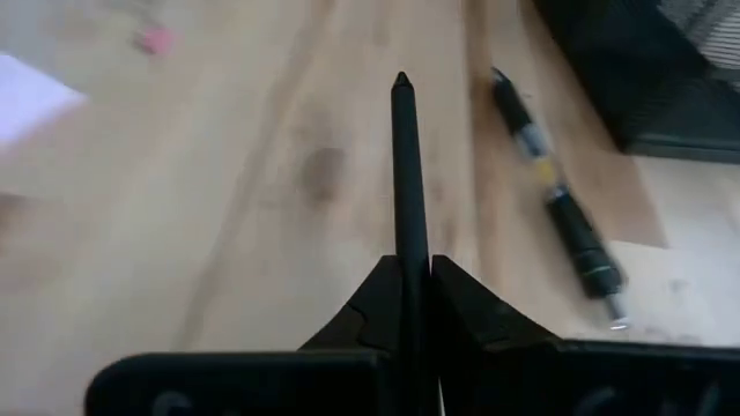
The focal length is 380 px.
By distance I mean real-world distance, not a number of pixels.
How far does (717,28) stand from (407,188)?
0.274 meters

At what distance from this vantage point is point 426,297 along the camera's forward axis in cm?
8.8

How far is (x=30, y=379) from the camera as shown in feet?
0.320

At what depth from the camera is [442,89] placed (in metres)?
0.204

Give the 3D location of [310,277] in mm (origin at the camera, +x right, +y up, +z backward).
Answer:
(-23, -23, -126)

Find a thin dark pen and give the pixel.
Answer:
(404, 184)

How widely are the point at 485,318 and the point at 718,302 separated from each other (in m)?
0.136

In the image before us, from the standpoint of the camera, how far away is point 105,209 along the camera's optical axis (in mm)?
131

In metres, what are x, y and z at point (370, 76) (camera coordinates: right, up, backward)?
(-0.004, 0.071, -0.202)

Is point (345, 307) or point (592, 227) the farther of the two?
point (592, 227)

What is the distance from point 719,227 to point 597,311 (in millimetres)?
89

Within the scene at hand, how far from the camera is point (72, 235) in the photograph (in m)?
0.124

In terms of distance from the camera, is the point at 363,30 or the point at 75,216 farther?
the point at 363,30

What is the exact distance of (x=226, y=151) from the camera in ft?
0.510

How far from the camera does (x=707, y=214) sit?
0.567 ft

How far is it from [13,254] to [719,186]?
296 mm

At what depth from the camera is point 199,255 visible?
126mm

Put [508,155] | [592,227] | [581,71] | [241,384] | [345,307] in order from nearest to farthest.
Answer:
1. [241,384]
2. [345,307]
3. [592,227]
4. [508,155]
5. [581,71]
